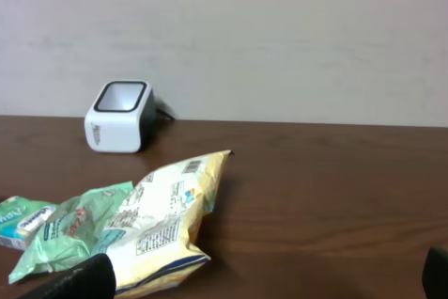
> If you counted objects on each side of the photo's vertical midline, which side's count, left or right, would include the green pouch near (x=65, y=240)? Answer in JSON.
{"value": "left"}
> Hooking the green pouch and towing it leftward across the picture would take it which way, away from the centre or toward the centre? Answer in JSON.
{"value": "away from the centre"}
